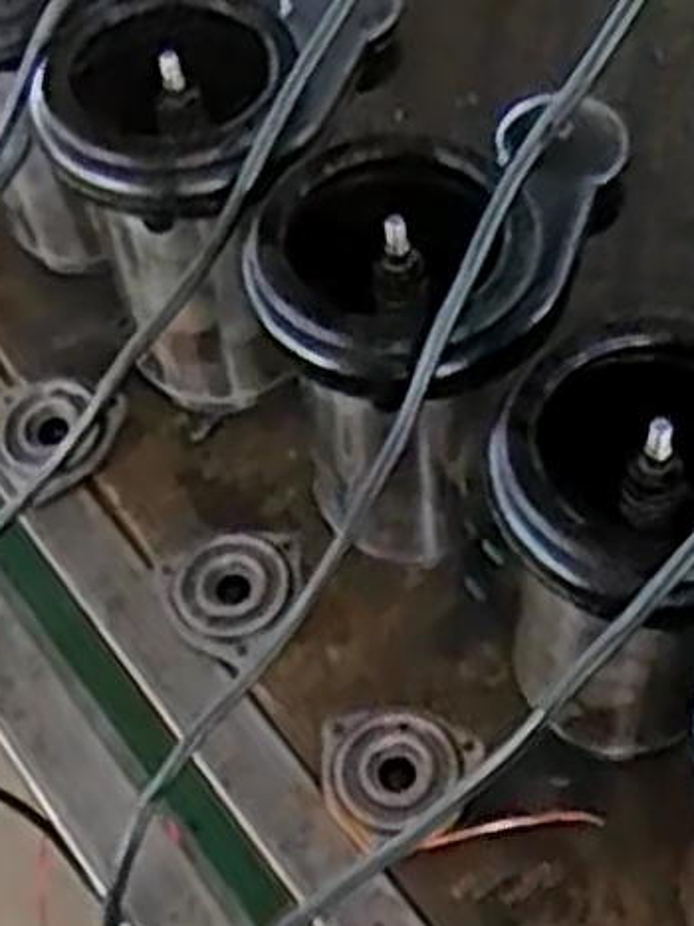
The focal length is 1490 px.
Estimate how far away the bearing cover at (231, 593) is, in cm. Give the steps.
Endpoints: (160, 584), (301, 584)
Physical size ≈ 6.6 cm
Apparent size = 301 - 160 = 141 px
Depth = focal length × physical size / apparent size = 1490 × 6.6 / 141 = 69.7 cm
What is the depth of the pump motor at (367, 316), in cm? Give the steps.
Endpoints: (587, 98), (370, 557)
Physical size ≈ 22.5 cm
Apparent size = √((587 - 370)² + (557 - 98)²) = 508 px
Depth = focal length × physical size / apparent size = 1490 × 22.5 / 508 = 66.0 cm
